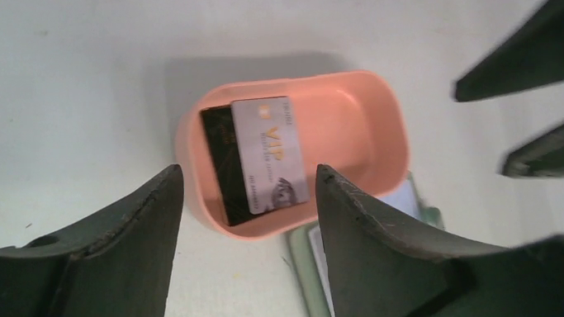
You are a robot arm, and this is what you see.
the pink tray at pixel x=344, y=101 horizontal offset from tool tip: right by 0.09 meters
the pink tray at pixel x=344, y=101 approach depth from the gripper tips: 0.14 meters
